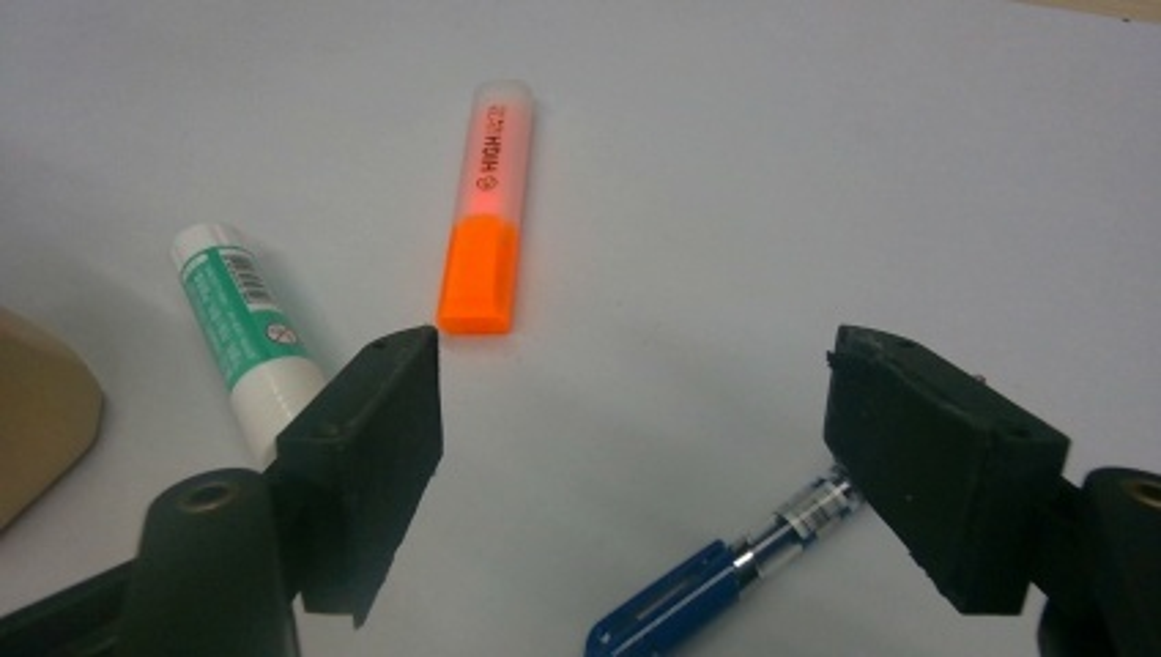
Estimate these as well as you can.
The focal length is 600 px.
The horizontal direction the glue stick at <272, 376> must move in the image to reach the pen at <694, 592> is right.
In the image, the orange highlighter at <477, 294> is, relative to the pen at <694, 592>, on the left.
the on-screen vertical direction for getting the orange highlighter at <477, 294> to the pen at <694, 592> is down
Toward the glue stick at <272, 376>, the pen at <694, 592> must move in the image in this vertical direction: up.
